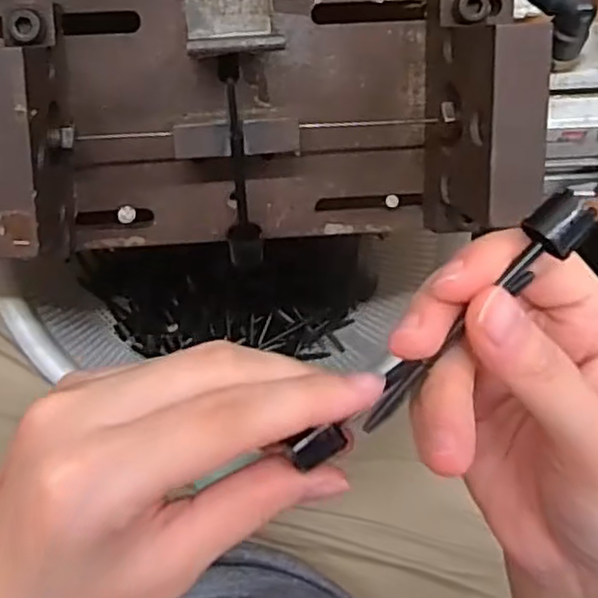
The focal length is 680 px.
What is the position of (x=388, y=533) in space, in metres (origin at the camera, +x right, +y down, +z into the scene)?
(0.053, 0.143, 0.472)

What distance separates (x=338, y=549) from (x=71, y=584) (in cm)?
30.7

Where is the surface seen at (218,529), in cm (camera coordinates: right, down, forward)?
(-2.4, 6.2, 20.2)

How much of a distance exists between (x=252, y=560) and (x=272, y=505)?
244mm

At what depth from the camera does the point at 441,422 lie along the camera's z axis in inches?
7.63

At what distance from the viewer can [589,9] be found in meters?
0.222

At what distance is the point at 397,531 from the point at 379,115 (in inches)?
11.28

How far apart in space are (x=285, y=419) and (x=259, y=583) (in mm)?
264

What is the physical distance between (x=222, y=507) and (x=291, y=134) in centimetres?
13.7

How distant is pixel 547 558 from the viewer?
24.5cm

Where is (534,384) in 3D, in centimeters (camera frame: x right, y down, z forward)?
(6.3, 2.1, 20.0)

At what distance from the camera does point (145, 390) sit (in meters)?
0.188

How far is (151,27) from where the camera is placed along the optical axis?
0.871ft

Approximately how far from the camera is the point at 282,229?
1.010ft

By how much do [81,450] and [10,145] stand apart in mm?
102

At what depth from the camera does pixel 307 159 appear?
0.296 meters

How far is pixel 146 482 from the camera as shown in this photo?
0.176 metres

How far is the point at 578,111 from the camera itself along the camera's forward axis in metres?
0.244
